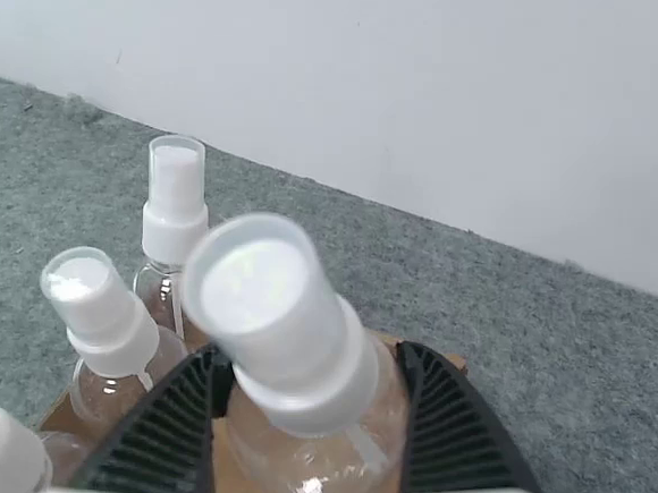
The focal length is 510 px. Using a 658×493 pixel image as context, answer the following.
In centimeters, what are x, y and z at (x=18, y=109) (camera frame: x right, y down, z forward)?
(-25.9, -11.5, 43.0)

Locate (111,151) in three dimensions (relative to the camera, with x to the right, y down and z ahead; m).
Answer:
(-0.168, -0.074, 0.400)

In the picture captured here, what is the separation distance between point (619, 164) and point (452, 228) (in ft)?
0.37

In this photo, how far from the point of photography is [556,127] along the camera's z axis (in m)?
0.29

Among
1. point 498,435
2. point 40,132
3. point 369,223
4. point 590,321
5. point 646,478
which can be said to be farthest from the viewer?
point 40,132

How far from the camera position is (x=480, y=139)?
0.31m

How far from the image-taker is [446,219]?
0.36 meters

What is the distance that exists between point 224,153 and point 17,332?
0.638 feet

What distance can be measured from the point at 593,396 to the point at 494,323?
0.210 ft

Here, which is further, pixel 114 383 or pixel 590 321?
pixel 590 321

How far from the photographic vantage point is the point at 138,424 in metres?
0.09

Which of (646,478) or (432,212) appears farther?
(432,212)

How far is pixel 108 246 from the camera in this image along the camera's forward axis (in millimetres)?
331

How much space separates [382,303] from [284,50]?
0.17 m

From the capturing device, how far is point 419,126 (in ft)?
1.06

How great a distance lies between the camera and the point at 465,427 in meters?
0.09

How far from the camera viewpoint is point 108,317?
0.14 metres

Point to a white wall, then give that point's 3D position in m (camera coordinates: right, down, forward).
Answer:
[472, 109], at (0.085, -0.082, 0.303)
